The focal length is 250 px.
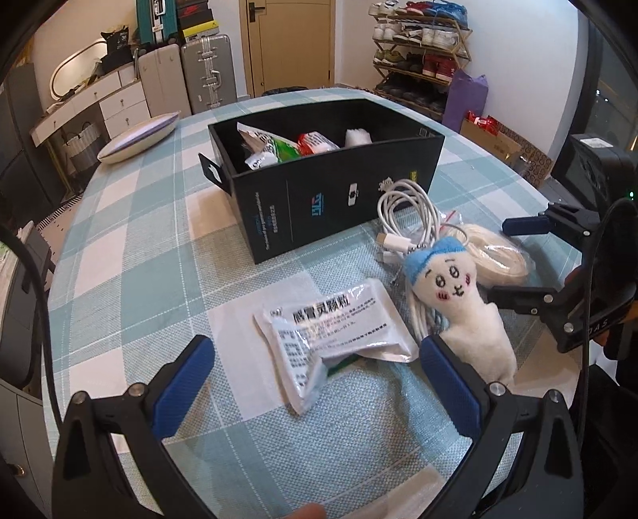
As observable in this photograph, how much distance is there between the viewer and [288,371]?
12.2 cm

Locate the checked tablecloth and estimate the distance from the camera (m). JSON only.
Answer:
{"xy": [132, 256], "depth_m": 0.181}

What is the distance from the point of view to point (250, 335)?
0.142 m

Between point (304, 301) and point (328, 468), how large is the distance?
10.4 cm

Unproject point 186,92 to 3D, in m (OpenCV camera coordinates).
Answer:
(-0.912, -1.203, 1.206)

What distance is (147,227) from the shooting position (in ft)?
0.669

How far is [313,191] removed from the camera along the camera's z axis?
0.151 metres

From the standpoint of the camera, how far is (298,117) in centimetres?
21.6

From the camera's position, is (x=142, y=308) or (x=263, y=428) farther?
(x=142, y=308)

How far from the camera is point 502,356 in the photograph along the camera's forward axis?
89 mm

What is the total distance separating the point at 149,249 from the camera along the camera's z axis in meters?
0.185

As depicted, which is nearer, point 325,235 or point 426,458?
point 426,458

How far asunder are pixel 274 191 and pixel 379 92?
1.864 meters

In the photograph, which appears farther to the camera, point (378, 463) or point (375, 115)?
point (375, 115)

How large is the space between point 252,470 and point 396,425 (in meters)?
0.082

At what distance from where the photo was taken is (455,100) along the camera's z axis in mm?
954

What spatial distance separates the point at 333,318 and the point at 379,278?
4.9 centimetres

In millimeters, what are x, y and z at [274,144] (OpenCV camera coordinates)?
(-34, -94, 173)
